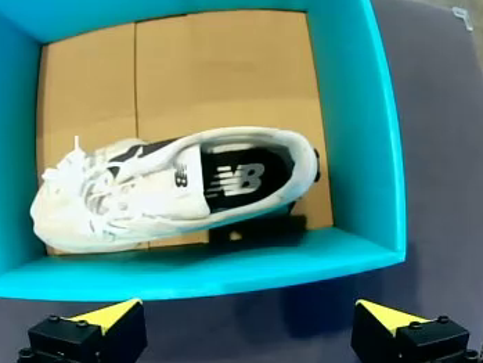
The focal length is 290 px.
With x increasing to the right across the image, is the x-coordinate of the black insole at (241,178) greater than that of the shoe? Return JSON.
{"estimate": "yes"}
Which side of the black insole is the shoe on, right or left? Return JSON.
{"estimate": "left"}
